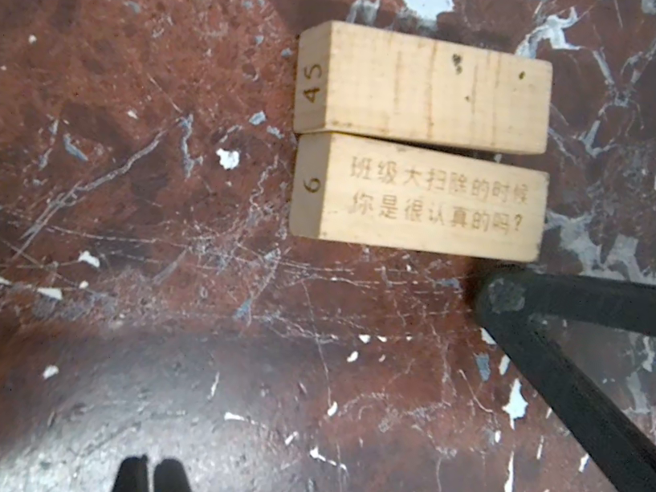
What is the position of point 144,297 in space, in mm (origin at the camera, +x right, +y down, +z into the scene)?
(-44, 12, 127)

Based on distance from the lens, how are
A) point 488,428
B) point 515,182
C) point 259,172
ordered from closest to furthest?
1. point 259,172
2. point 515,182
3. point 488,428

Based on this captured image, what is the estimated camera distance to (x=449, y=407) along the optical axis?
192 mm

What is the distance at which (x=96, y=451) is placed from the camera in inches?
4.93

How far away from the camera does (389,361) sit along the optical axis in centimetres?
17.6

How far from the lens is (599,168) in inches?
8.66

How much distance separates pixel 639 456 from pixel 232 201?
11.6 cm

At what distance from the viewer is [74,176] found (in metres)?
0.113

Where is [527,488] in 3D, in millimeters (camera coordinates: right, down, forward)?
(60, 73, 217)

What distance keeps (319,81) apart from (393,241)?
0.043 m

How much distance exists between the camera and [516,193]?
0.176 meters

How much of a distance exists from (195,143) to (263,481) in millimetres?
88

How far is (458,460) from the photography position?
0.197 meters

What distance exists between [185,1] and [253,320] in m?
0.079

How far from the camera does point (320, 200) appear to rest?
13.8cm

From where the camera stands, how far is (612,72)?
0.218 m

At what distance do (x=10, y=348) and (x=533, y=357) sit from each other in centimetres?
14.3

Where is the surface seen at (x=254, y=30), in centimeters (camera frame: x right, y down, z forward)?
(-1.9, -5.2, 13.6)

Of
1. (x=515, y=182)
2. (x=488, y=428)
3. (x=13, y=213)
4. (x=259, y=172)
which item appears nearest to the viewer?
(x=13, y=213)

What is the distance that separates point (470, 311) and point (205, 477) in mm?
96

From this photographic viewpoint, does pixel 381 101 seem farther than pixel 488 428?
No

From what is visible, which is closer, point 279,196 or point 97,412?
point 97,412
